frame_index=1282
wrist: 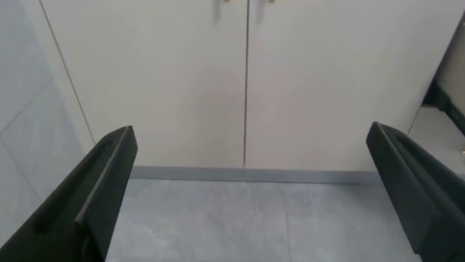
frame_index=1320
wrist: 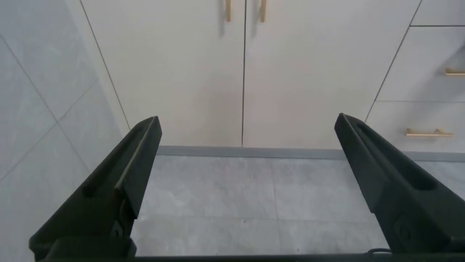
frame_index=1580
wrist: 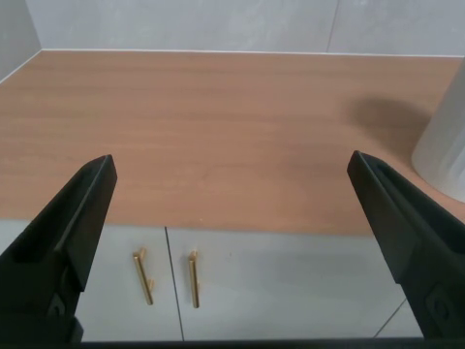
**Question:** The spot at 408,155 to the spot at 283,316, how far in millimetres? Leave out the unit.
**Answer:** 388

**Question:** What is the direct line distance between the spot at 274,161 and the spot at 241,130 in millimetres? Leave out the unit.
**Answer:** 102

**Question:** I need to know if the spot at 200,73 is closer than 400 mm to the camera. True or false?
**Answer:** false

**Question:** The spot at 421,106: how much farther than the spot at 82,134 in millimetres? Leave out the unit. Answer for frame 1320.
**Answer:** 121

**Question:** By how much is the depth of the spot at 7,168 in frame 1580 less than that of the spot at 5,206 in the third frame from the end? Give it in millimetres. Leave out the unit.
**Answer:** 98

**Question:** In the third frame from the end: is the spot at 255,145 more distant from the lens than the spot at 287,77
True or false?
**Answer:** true

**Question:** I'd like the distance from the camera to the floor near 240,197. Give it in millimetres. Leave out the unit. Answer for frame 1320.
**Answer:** 898

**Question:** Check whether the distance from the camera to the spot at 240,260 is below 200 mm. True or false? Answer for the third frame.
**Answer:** false

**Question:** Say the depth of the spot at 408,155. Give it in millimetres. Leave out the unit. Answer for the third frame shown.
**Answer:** 544

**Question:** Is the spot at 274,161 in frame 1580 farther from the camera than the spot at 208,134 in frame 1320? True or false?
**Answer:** false

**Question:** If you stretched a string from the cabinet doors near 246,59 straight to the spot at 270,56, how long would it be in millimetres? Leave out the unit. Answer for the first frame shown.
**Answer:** 53

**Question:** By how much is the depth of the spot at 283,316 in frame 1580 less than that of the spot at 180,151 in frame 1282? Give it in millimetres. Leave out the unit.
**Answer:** 239

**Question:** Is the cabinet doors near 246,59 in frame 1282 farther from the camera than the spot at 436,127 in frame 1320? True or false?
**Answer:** false

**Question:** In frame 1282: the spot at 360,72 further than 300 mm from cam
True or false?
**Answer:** true

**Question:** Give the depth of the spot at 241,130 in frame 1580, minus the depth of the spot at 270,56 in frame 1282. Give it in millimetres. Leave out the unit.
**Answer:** -114

